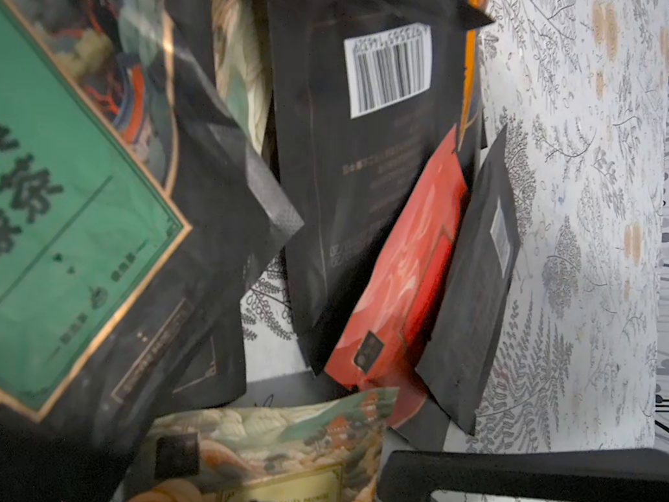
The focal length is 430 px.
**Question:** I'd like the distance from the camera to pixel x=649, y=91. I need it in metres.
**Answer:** Approximately 0.524 m.

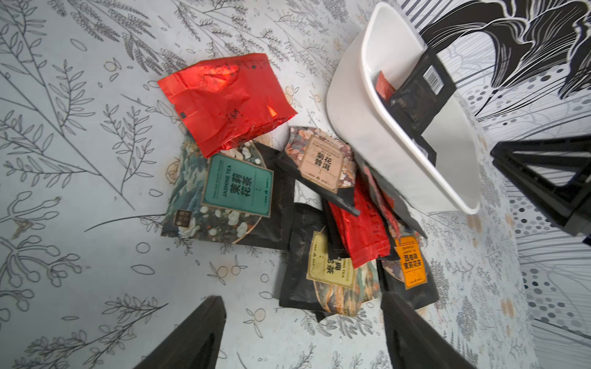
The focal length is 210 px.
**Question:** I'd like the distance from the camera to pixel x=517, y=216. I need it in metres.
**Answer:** Approximately 0.641 m.

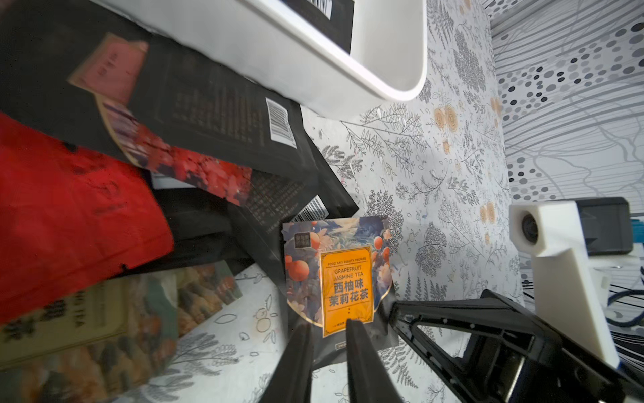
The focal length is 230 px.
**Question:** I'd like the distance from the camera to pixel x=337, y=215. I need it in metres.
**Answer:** Approximately 0.162 m.

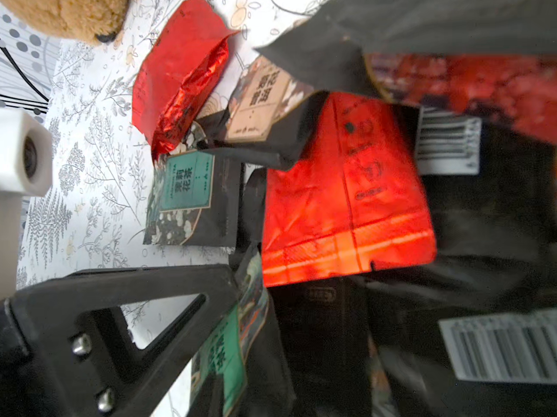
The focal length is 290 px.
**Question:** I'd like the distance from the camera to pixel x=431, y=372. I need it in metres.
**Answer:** Approximately 0.096 m.

